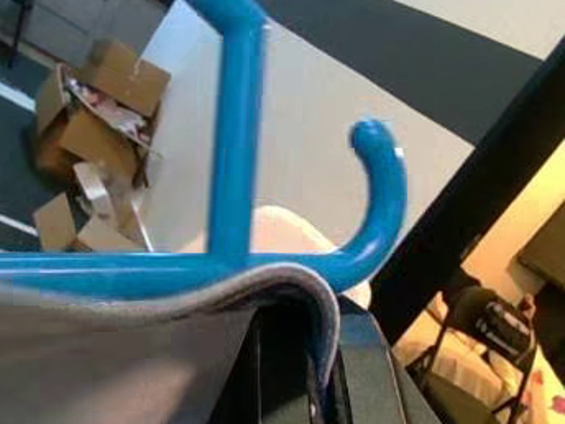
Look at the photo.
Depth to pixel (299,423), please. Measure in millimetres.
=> about 73 millimeters
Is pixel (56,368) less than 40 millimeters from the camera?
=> no
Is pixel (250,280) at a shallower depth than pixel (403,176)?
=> yes
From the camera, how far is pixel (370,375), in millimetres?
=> about 81 millimeters
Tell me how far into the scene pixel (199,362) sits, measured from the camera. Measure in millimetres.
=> about 91 millimeters
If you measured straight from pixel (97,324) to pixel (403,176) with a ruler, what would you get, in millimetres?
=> about 54 millimeters
